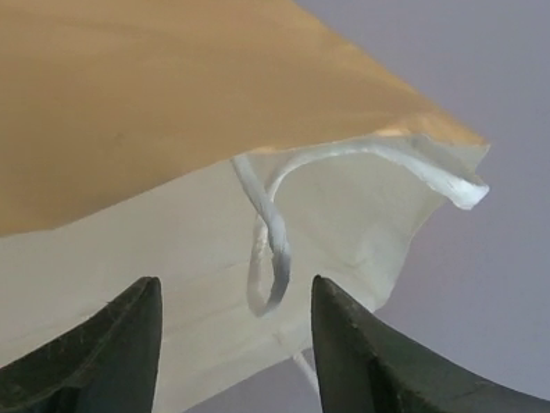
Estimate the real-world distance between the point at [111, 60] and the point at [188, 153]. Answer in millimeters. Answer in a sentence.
That's roughly 58 millimetres.

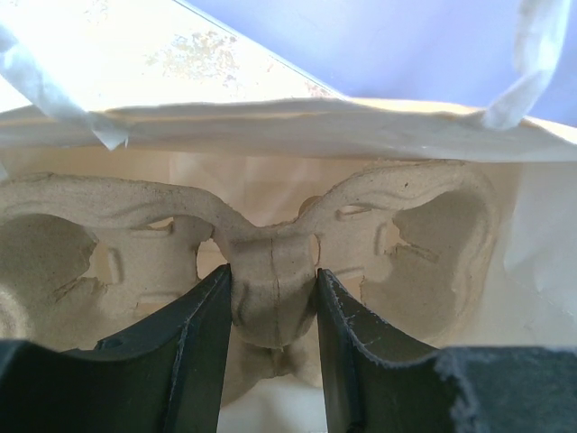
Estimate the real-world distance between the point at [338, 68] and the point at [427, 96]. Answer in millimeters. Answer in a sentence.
That's roughly 146 millimetres.

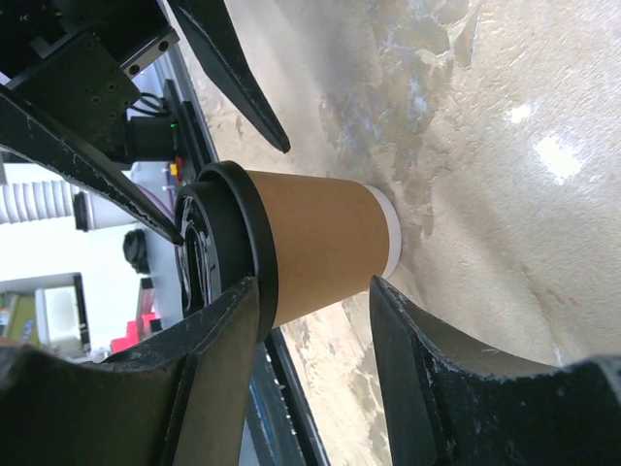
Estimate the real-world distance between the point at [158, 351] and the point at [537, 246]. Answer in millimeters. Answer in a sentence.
That's roughly 140 millimetres.

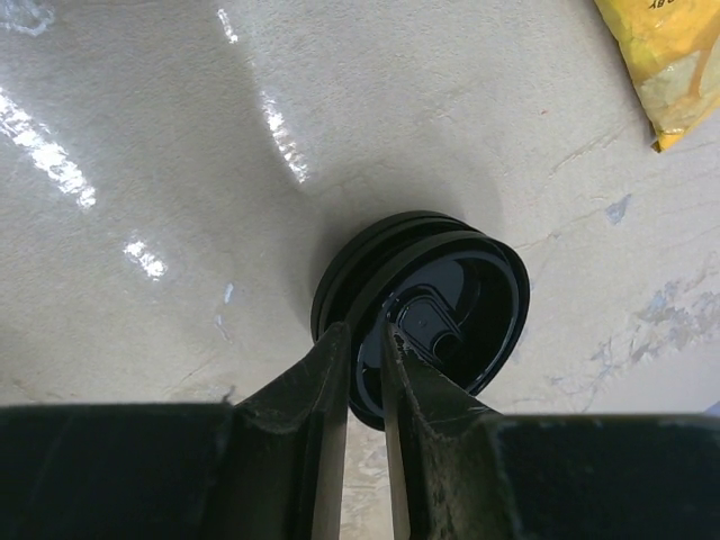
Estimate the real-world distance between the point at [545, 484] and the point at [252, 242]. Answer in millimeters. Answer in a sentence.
That's roughly 163 millimetres.

